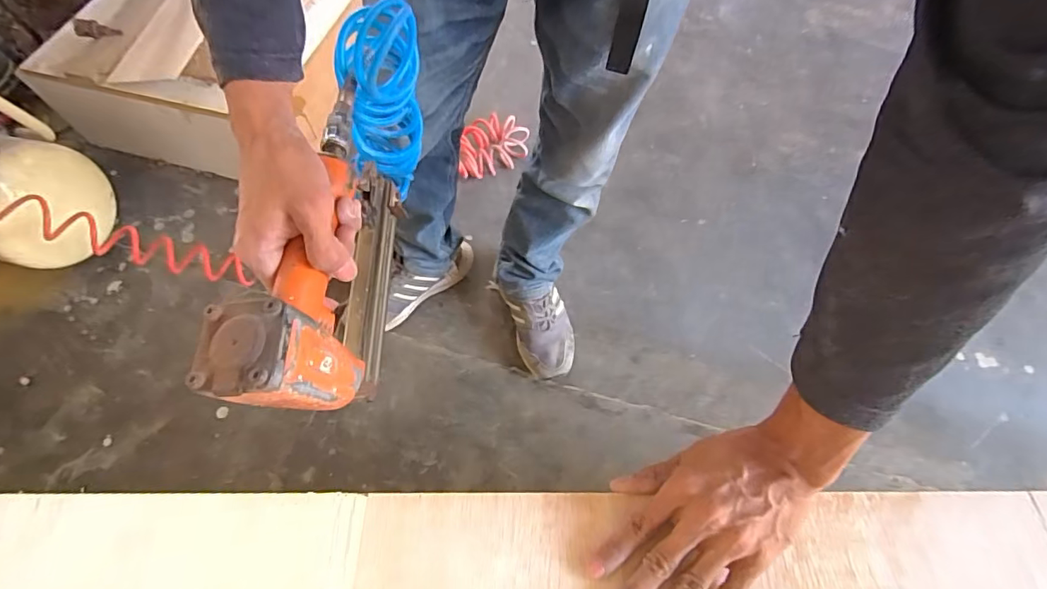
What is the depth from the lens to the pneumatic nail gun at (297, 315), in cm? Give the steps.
Edge pixels: (349, 81), (262, 407)
Actual size across the line of sight ≈ 26.6 cm
Apparent size = √((349 − 262)² + (407 − 81)²) = 337 px
Focal length ≈ 500 px
Distance from the camera = focal length × actual size ÷ apparent size = 500 × 26.6 ÷ 337 = 39.5 cm
